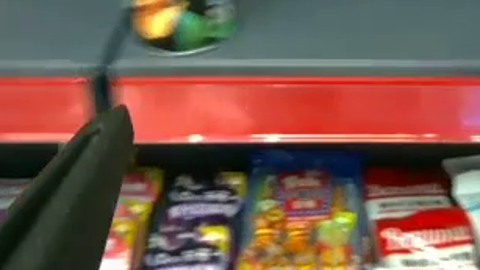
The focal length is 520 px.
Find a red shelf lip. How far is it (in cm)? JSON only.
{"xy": [189, 108], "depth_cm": 31.1}
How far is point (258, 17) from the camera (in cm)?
34.5
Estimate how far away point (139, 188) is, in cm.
72.5
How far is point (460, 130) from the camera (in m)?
0.316
